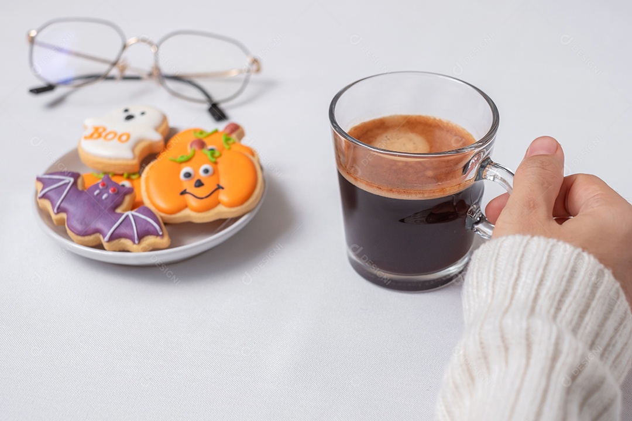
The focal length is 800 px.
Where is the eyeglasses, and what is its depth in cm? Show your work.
Location: (170, 66)
Edge pixels: (31, 48), (259, 71)
Size in pixels = √((259 − 31)² + (71 − 48)²) = 229 px
Actual size ≈ 16.3 cm
Distance = focal length × actual size ÷ size in pixels = 800 × 16.3 ÷ 229 = 56.9 cm
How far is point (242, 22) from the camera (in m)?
0.615
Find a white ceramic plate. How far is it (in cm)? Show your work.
Location: (179, 232)
Edge pixels: (34, 211), (234, 234)
Size in pixels = √((234 − 34)² + (234 − 211)²) = 201 px
Actual size ≈ 9.8 cm
Distance = focal length × actual size ÷ size in pixels = 800 × 9.8 ÷ 201 = 39.0 cm
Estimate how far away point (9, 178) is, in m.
0.457
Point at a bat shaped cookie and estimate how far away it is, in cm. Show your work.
Location: (100, 213)
Edge pixels: (36, 185), (168, 243)
Size in pixels = √((168 − 36)² + (243 − 185)²) = 144 px
Actual size ≈ 7.0 cm
Distance = focal length × actual size ÷ size in pixels = 800 × 7.0 ÷ 144 = 38.9 cm
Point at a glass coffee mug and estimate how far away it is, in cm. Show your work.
Location: (409, 185)
Edge pixels: (411, 289), (418, 73)
Size in pixels = √((418 − 411)² + (289 − 73)²) = 216 px
Actual size ≈ 9.9 cm
Distance = focal length × actual size ÷ size in pixels = 800 × 9.9 ÷ 216 = 36.7 cm
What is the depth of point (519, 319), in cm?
28.6
